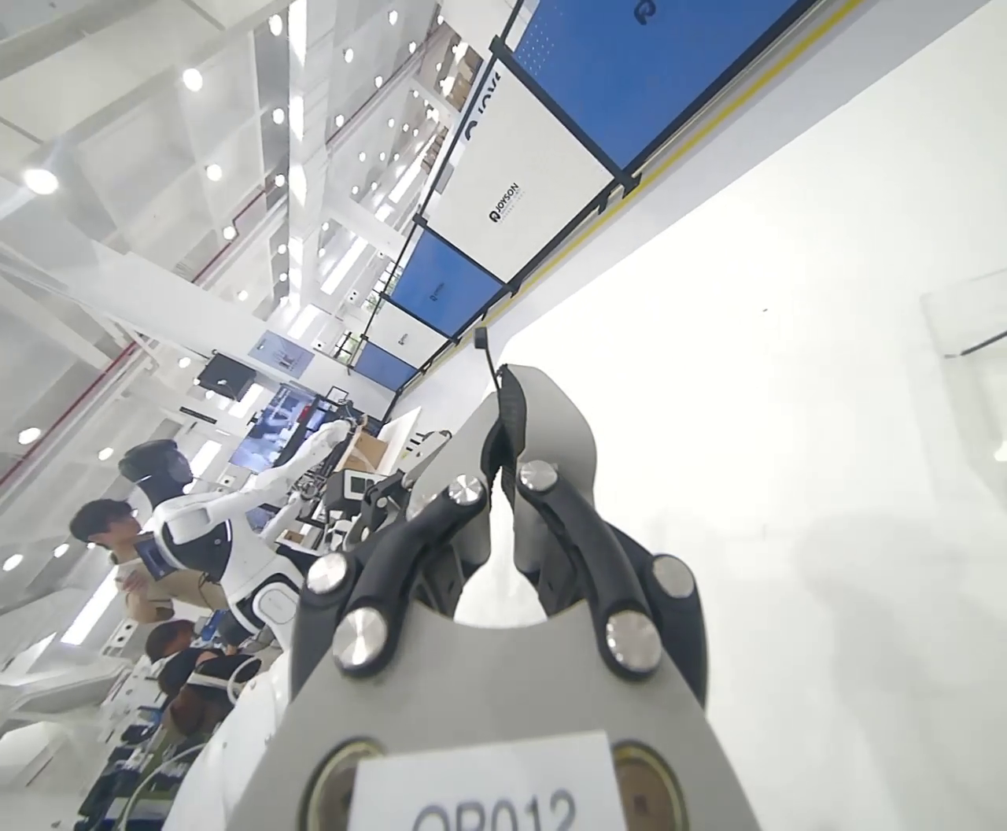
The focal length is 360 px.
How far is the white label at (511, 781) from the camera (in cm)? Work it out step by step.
Actual size ≈ 3.2 cm
Opposite edges: (355, 781), (615, 781)
Size in the image = 615 - 355 = 260 px
Depth = focal length · actual size / size in the image = 360 · 3.2 / 260 = 4.4 cm
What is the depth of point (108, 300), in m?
3.435
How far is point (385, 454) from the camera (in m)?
1.741
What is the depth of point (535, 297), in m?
2.746
